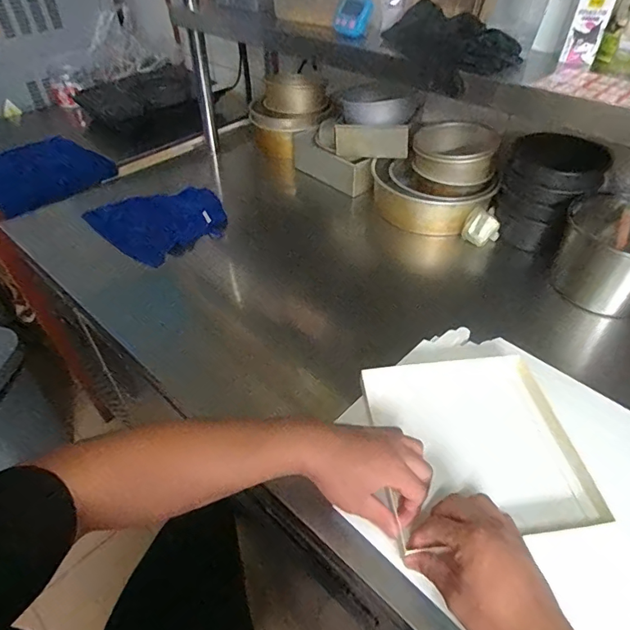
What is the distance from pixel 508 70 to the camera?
0.640 meters

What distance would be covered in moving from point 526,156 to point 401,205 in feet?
0.768

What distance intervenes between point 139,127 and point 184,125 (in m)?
0.130

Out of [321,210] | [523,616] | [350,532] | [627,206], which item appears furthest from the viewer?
[321,210]

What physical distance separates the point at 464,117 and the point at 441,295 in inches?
14.54

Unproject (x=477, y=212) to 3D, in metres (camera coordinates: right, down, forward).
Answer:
(0.305, -0.193, 0.839)

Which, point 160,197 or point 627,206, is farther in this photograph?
point 160,197

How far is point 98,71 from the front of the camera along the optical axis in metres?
1.332

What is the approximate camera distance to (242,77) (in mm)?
1255

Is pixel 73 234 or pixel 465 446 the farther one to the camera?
pixel 73 234

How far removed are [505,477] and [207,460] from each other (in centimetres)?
33.3

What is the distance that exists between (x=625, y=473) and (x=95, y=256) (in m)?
1.253

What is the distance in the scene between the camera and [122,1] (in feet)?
4.458

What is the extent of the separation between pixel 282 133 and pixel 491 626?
100.6cm

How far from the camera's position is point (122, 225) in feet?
3.126

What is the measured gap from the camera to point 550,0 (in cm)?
63.7

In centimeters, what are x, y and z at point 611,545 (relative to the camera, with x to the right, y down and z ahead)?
(30.6, 23.8, 46.1)

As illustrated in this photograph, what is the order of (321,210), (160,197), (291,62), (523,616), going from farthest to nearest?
(321,210), (291,62), (160,197), (523,616)

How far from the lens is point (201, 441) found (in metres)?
0.435

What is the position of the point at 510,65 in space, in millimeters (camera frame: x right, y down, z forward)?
(278, -355, 635)

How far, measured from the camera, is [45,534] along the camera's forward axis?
37.7 centimetres

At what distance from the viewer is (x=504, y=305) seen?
2.959ft

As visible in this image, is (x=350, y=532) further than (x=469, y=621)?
Yes
